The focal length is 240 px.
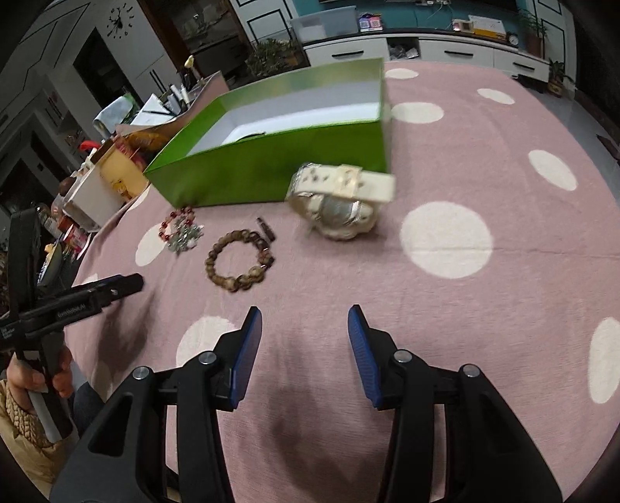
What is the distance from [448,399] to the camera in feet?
0.201

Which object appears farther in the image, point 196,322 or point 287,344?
point 196,322

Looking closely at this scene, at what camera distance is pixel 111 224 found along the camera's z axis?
35.2cm

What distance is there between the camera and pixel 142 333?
0.191 m

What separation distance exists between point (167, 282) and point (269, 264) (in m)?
0.123

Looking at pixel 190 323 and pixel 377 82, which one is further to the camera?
pixel 377 82

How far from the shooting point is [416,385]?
61mm

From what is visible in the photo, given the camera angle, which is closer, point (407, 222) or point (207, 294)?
point (407, 222)

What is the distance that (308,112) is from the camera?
1.061 feet

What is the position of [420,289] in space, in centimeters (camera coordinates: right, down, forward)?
(7.3, 2.4, 13.9)

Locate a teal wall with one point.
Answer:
(426, 9)

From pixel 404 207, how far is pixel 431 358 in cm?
11.6

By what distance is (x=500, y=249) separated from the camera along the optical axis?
13.1 cm

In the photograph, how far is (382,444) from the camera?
0.095 m

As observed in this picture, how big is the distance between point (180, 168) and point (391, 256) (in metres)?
0.215

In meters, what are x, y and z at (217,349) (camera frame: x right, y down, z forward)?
(-0.035, 0.039, 0.084)

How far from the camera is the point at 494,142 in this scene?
186mm

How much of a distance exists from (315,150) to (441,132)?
168 millimetres
